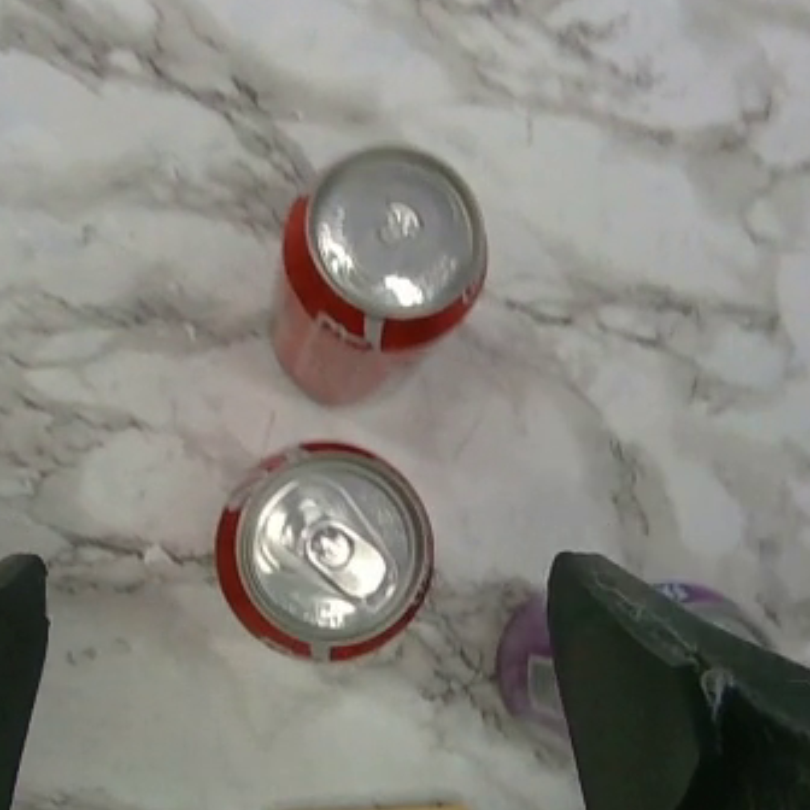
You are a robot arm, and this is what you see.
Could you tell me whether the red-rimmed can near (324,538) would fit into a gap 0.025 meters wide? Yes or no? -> no
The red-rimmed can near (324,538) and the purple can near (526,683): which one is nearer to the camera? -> red-rimmed can
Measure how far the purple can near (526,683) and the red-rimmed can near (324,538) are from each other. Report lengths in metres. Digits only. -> 0.137
